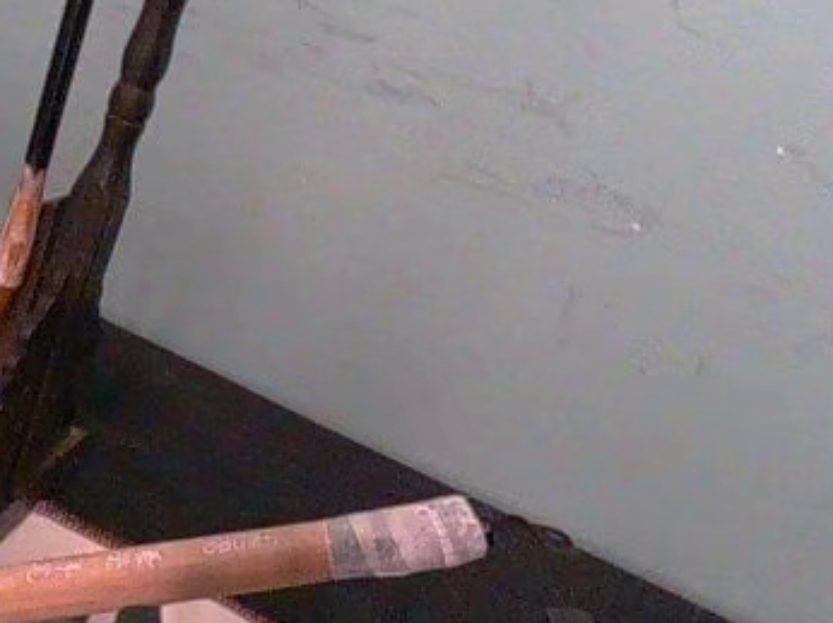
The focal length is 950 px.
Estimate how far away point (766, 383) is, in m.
0.421
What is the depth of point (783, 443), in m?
0.428
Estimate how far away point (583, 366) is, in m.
0.440
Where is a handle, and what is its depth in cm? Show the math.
Location: (429, 535)
Opposite edges: (215, 535), (224, 595)
Apparent size = sqrt((224 - 215)**2 + (595 - 535)**2) = 61 px
Real size ~ 1.2 cm
Distance = focal length * real size / apparent size = 950 * 1.2 / 61 = 18.7 cm
